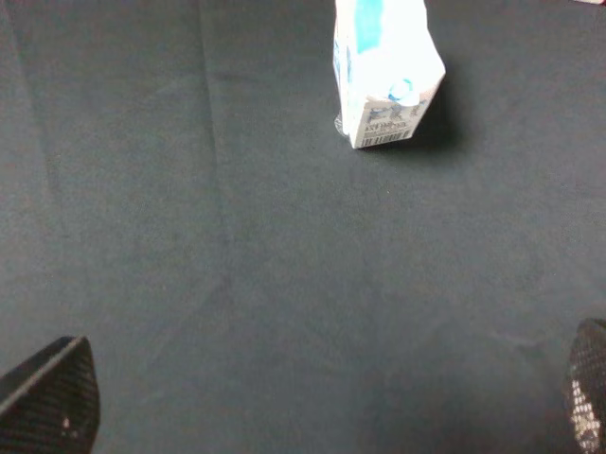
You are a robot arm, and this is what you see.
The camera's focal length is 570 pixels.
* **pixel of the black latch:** Not in view.
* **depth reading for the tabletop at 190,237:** 38 cm.
